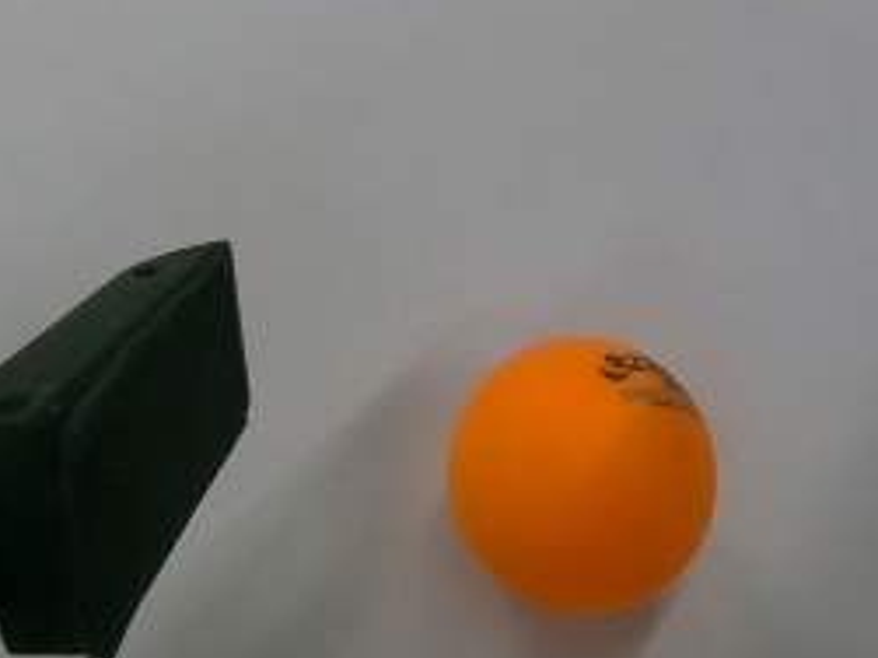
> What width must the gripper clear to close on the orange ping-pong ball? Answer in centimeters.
3.8 cm
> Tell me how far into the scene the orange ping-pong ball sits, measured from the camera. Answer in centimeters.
10.2 cm
